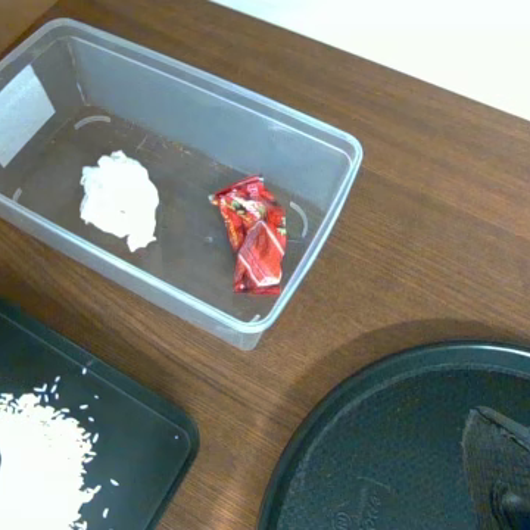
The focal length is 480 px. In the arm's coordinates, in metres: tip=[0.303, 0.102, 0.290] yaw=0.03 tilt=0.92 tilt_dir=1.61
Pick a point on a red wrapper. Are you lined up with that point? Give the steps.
Red wrapper: pixel (251, 211)
Going straight down, the gripper lands at: (233, 484)
Offset right in the picture ≈ 0.013 m
Offset up in the picture ≈ 0.222 m
Picture right, in the arm's axes = (cos(yaw), sin(yaw)) = (cos(0.03), sin(0.03)) = (1.000, 0.030)
Picture up, in the arm's axes = (-sin(yaw), cos(yaw)) = (-0.030, 1.000)
Move = offset right · picture right + offset up · picture up = 0.013 · (1.000, 0.030) + 0.222 · (-0.030, 1.000) = (0.006, 0.222) m
Goal = tip + move = (0.303, 0.102) + (0.006, 0.222) = (0.309, 0.324) m
Distance to move = √(0.006² + 0.222²) = 0.222 m
Lined up (within 0.02 m)? 0.222 ≥ 0.02, so no
